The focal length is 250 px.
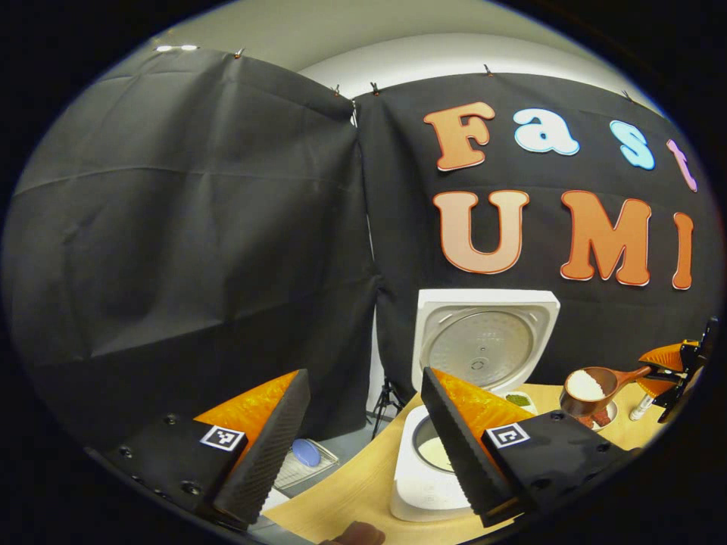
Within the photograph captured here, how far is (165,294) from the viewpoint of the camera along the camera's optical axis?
36.3 cm

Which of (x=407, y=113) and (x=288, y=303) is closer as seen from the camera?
(x=288, y=303)

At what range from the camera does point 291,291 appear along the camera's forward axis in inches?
26.58

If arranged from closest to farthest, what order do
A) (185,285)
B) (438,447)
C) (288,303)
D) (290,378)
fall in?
(290,378) → (438,447) → (185,285) → (288,303)

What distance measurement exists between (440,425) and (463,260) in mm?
775

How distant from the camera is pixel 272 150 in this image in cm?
60.7

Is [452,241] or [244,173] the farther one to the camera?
[452,241]

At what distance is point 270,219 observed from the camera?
23.45 inches

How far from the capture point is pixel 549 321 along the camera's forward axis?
0.291 metres

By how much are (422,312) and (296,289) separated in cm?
44.8

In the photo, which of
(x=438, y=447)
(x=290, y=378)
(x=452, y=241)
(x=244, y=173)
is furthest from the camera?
(x=452, y=241)

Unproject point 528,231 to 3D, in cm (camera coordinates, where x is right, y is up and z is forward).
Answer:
(50.9, 14.6, 61.0)

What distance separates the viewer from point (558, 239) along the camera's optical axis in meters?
0.542

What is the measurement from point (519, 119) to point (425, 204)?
54.9 centimetres

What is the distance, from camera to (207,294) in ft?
1.463

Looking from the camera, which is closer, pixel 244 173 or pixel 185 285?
pixel 185 285

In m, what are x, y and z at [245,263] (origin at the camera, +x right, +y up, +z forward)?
(-0.283, 0.027, 0.534)

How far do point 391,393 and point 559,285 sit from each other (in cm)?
104.9

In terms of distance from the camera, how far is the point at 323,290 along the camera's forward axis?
0.807m

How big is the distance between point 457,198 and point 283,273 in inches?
25.31

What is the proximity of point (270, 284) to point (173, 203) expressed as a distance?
345 millimetres

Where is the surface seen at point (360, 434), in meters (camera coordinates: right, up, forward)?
(-0.013, -1.226, 1.272)

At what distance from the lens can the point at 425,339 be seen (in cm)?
36.6
